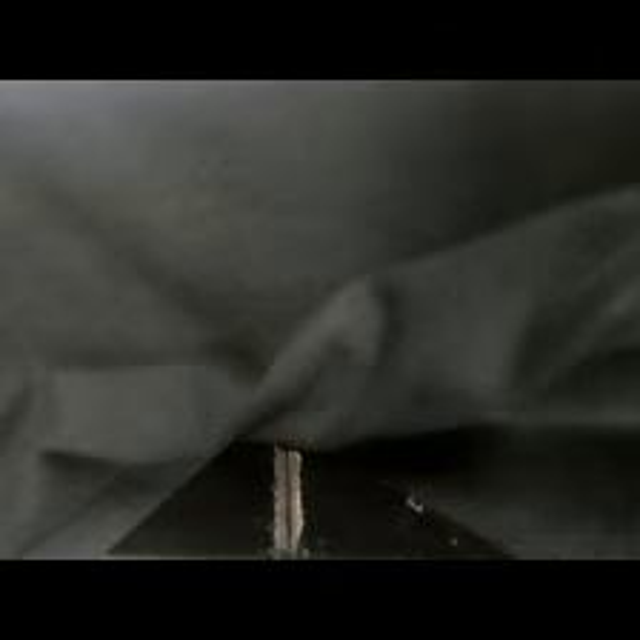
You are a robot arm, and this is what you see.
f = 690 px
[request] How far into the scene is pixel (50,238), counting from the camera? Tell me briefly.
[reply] 17.8cm from the camera.
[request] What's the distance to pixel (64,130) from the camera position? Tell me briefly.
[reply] Roughly 17.6cm from the viewpoint.
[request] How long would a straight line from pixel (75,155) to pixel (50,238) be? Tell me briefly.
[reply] Best guess: 2.3cm.
